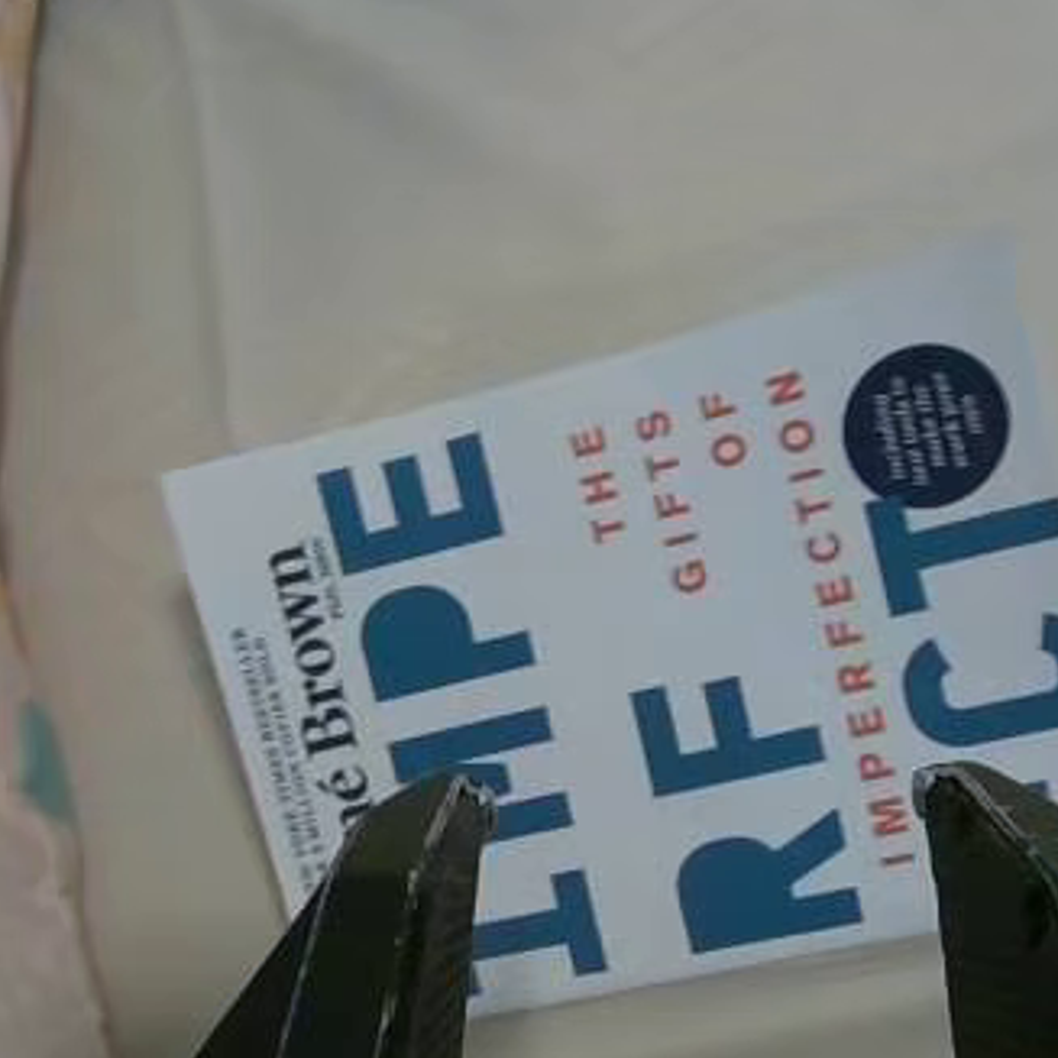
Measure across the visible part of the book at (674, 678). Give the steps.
Real size ≈ 14.6 cm
Opposite edges: (584, 368), (756, 961)
Size in pixels = √((756 - 584)² + (961 - 368)²) = 617 px
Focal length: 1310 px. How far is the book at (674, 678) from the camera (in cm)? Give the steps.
Distance from the camera = focal length × real size / size in pixels = 1310 × 14.6 / 617 = 31.0 cm
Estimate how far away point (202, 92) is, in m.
0.462
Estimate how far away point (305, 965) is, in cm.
8.0
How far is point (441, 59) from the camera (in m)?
0.438
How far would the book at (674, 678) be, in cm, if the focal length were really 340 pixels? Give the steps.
Distance from the camera = focal length × real size / size in pixels = 340 × 14.6 / 617 = 8.0 cm
